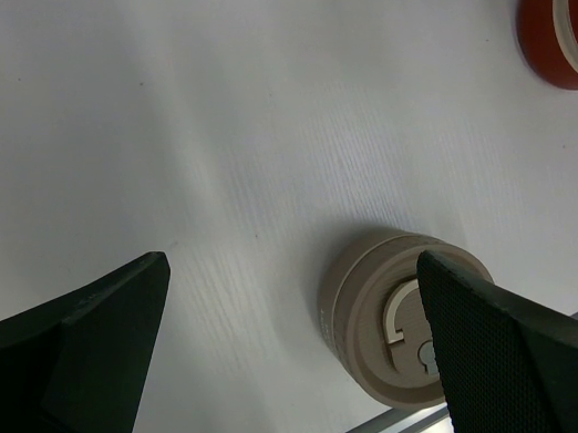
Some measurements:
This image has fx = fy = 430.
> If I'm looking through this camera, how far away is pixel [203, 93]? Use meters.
0.288 m.
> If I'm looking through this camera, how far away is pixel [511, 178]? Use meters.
0.368 m.
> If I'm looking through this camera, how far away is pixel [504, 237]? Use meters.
0.374 m.
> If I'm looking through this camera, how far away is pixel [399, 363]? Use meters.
0.284 m.
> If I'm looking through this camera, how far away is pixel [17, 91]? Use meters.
0.256 m.
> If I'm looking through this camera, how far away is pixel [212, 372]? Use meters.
0.312 m.
